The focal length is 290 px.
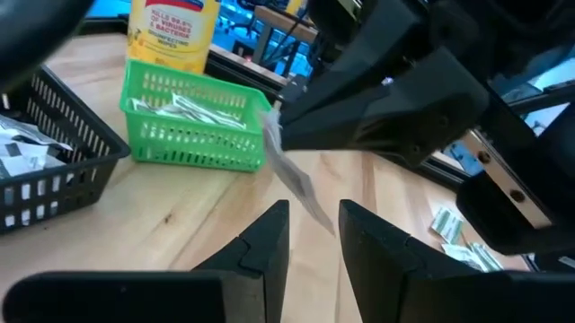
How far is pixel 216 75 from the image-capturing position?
51.7 centimetres

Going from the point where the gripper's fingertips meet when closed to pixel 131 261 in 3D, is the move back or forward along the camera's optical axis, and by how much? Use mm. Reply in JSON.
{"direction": "forward", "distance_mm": 81}

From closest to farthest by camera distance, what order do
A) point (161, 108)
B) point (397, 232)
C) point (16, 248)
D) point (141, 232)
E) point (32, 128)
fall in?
point (397, 232) < point (16, 248) < point (141, 232) < point (32, 128) < point (161, 108)

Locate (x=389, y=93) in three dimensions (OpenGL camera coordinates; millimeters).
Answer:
(41, 29, -118)

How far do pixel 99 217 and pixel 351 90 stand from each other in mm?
195

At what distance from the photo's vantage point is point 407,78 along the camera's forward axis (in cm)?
11.7

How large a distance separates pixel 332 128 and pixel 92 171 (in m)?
0.16

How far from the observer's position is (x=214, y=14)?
395mm

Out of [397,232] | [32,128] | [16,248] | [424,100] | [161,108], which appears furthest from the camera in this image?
[161,108]

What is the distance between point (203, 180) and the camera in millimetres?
283

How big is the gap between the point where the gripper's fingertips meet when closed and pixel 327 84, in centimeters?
5.6

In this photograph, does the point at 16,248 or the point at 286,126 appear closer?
the point at 286,126

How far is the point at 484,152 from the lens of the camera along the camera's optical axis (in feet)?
0.41

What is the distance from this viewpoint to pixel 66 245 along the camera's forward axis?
0.18 m

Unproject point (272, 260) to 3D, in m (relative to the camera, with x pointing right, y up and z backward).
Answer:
(-0.004, -0.022, -0.065)

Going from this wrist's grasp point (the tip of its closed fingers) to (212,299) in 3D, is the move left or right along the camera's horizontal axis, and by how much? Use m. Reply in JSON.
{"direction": "left", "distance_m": 0.020}

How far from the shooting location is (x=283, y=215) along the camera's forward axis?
0.09 meters

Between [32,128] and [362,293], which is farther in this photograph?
[32,128]

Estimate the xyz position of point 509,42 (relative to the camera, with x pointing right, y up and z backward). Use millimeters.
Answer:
(89, 49, -117)

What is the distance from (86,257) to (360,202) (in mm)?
284

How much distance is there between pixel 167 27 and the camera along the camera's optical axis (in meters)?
0.37

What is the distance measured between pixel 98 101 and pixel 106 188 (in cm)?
14.5

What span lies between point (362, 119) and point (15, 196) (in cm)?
18.3

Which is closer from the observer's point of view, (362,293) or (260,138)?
(362,293)

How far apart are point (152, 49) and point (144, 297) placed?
420 millimetres

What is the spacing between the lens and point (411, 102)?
4.52 inches

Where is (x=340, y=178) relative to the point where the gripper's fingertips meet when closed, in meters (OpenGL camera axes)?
(0.060, -0.001, -0.286)
